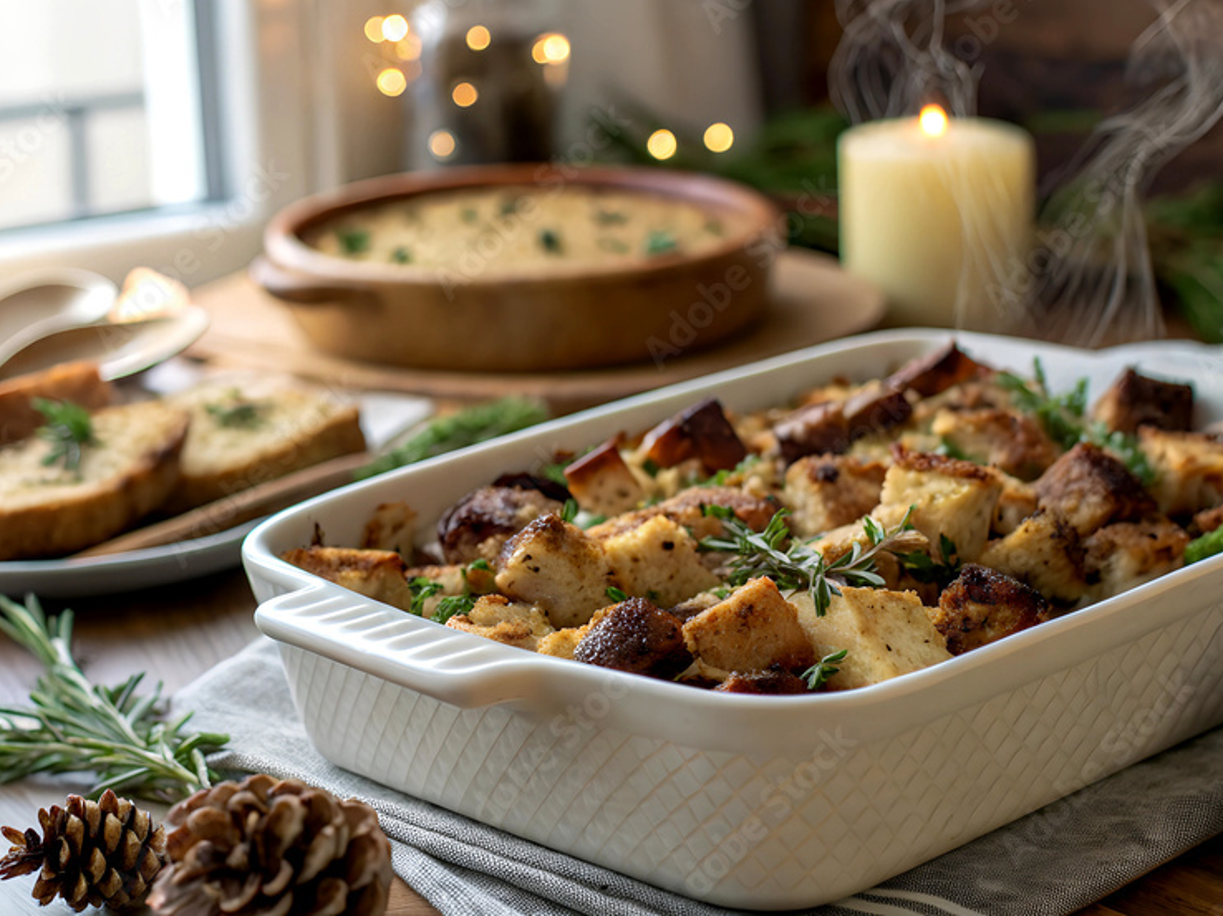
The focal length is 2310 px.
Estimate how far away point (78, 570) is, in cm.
78.3
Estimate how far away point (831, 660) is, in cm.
63.3
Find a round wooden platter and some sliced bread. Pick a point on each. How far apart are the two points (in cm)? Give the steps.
Round wooden platter: pixel (776, 333), depth ≈ 104.0 cm
Sliced bread: pixel (30, 494), depth ≈ 81.4 cm
Difference in the image plane ≈ 28.5 cm
Depth difference = 104.0 − 81.4 = 22.6 cm
Distance = √(difference in the image plane² + depth difference²) = √(28.5² + 22.6²) = 36.4 cm
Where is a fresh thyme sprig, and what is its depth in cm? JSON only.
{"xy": [796, 555], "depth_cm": 68.4}
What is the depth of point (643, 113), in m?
1.289
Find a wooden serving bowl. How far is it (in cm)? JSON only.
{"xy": [522, 298], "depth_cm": 96.7}
